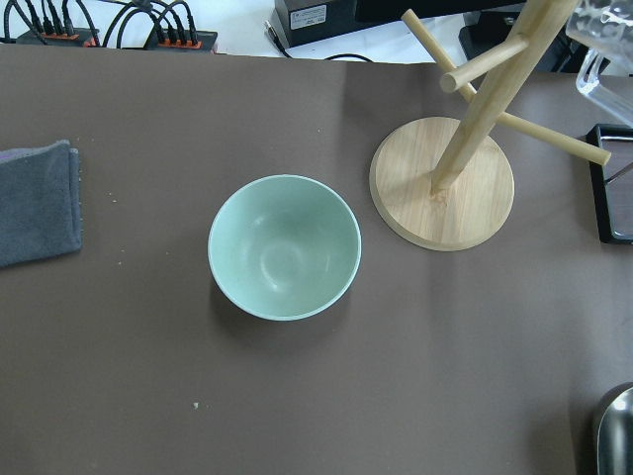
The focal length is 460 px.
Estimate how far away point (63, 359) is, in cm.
42.0
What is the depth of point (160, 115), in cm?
50.6
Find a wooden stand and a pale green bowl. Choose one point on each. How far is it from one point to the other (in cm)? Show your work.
Wooden stand: pixel (440, 177), depth ≈ 44.8 cm
Pale green bowl: pixel (284, 237), depth ≈ 44.7 cm
Offset in the image plane ≈ 16.3 cm
Depth offset = 44.8 − 44.7 = 0.1 cm
Distance = √(offset in the image plane² + depth offset²) = √(16.3² + 0.1²) = 16.3 cm
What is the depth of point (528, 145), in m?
0.50
